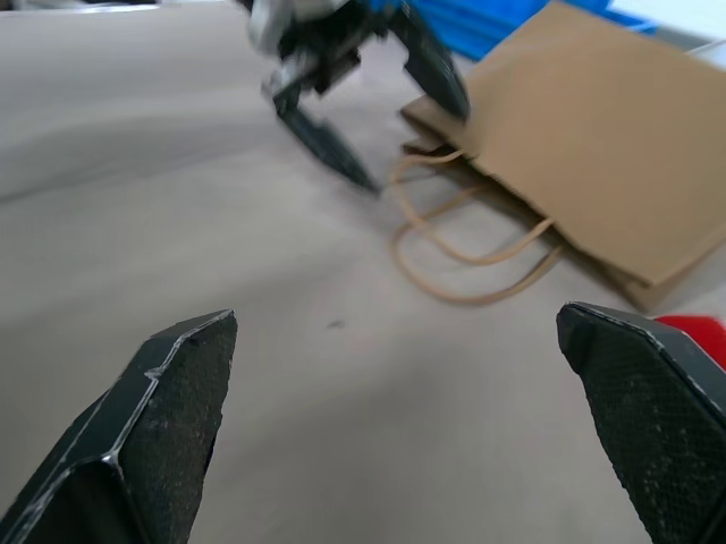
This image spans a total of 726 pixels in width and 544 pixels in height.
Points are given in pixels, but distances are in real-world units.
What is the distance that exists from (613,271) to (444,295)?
0.324 ft

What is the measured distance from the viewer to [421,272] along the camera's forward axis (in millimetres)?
238

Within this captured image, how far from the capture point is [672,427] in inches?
2.61

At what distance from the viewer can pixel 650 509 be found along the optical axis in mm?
71

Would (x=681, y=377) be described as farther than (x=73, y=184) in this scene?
No

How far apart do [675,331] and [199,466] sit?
0.274 ft

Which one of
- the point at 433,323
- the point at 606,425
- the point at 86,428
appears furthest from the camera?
the point at 433,323

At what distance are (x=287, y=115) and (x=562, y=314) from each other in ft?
0.696

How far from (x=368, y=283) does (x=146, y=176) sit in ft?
0.523

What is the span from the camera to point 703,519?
0.203 feet

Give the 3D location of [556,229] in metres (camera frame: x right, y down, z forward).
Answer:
(0.120, -0.025, 0.270)

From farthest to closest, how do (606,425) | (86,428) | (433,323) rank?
(433,323) > (606,425) > (86,428)

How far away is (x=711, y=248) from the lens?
23.5cm

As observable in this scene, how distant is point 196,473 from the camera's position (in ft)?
0.247

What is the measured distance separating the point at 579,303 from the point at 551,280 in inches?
6.05

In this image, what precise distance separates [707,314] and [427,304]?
14.2 centimetres

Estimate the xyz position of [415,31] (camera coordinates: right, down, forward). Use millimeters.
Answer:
(33, -137, 254)

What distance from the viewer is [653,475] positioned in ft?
0.230

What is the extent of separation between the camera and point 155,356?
0.071 m

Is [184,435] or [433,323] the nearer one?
[184,435]

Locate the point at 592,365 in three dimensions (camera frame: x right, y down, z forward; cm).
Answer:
(4.7, 1.9, 8.9)

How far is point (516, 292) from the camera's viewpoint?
0.231m

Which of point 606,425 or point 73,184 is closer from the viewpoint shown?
point 606,425
